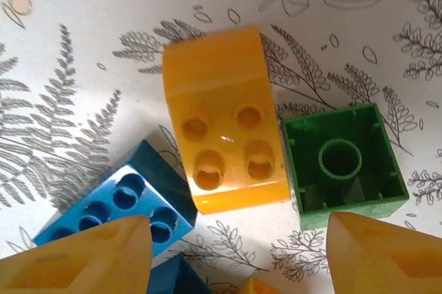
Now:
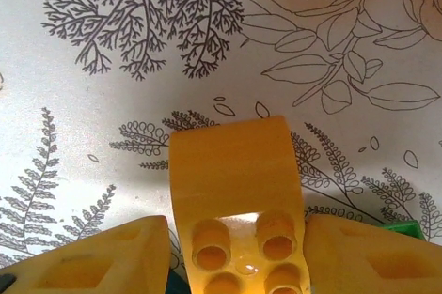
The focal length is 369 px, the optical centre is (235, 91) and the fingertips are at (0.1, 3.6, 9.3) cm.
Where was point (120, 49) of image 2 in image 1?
out of view
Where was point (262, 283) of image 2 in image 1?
[240, 155]
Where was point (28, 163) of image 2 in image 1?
[52, 74]
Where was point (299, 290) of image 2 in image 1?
[272, 161]
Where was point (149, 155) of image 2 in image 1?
[145, 61]
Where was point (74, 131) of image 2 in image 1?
[86, 44]
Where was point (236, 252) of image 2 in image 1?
[219, 134]
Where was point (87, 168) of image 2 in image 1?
[97, 75]
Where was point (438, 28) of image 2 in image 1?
out of view
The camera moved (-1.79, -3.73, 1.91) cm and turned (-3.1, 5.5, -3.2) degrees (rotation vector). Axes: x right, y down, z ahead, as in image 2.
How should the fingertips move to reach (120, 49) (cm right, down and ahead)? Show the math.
Match in image 1: out of view, so can't triangulate
Estimated depth ≈ 9.4 cm
Right of the camera = (x - centre x) × depth / focal length = (120 - 235) × 9.4 / 369 = -2.9 cm
Down from the camera = (y - centre y) × depth / focal length = (49 - 91) × 9.4 / 369 = -1.1 cm
From the fingertips = (right, down, depth) - fingertips = (-2.9, -1.1, 9.4) - (0.1, 3.6, 9.3) = (-3.0, -4.7, 0.1) cm
Would closing now pinch that exact spot? no
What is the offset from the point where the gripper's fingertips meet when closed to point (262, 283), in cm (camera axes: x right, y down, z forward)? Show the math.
Match in image 1: (240, 155)
Lens distortion: small
With the camera's turn undone = (240, 155) rotated by (3.1, -5.5, 3.2) degrees = (202, 134)
Shift in y = 134 - 283 = -149 px
Pixels from centre = 134 - 91 = 43 px
Depth = (focal length × move down - pixels from centre × move ahead) / shift = (369 × (-3.73) - 43 × 1.91) / (-149) = (-1376.37 - 82.13) / (-149) = -1458.5 / (-149) = 9.8 cm
Right of the camera = (x - centre x) × depth / focal length = (262 - 235) × 9.8 / 369 = 0.7 cm
Down from the camera = (y - centre y) × depth / focal length = (283 - 91) × 9.8 / 369 = 5.1 cm
From the fingertips = (right, down, depth) - fingertips = (0.7, 5.1, 9.8) - (0.1, 3.6, 9.3) = (0.6, 1.5, 0.5) cm
Would closing now pinch that exact spot? maybe
